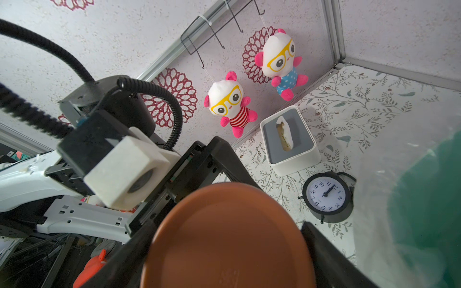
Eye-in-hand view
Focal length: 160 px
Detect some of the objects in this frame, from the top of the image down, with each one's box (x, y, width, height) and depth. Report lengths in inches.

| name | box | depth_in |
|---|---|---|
| black metal hook rack | [180, 0, 85, 68] | 18.2 |
| red doily decoration | [242, 26, 35, 58] | 21.0 |
| panda plush toy | [255, 29, 53, 72] | 19.2 |
| red doily decoration | [141, 68, 57, 60] | 21.7 |
| panda plush toy | [204, 71, 54, 67] | 19.4 |
| white tissue box | [260, 105, 61, 71] | 15.3 |
| black alarm clock | [298, 171, 58, 53] | 13.2 |

